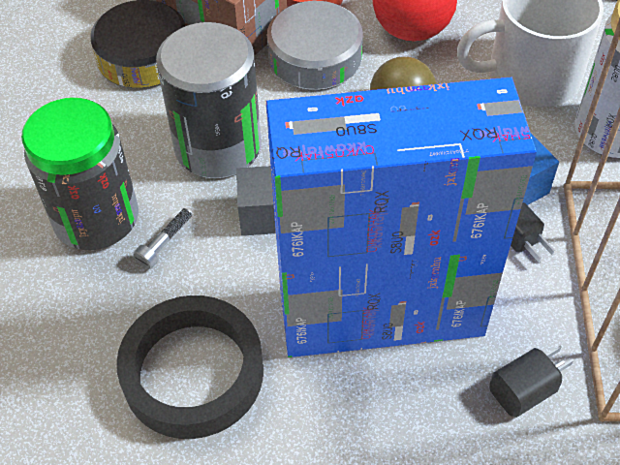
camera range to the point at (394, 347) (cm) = 69.0
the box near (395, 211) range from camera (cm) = 55.4
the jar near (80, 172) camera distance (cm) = 66.9
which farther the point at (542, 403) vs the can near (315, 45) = can near (315, 45)
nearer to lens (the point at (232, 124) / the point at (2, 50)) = point at (232, 124)
